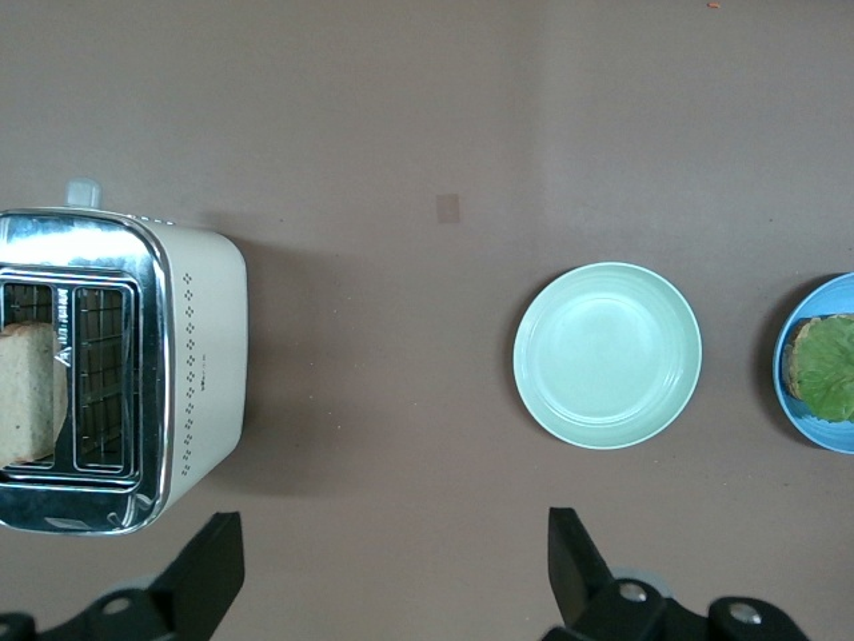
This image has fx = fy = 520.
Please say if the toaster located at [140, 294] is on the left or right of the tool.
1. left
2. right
1
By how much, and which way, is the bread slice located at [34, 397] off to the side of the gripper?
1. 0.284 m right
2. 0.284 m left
2
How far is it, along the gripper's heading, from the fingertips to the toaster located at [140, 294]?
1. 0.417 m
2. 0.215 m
2
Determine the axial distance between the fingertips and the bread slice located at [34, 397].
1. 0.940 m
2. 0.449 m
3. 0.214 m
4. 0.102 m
3
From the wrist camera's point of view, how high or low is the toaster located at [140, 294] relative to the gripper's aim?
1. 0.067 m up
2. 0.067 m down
1
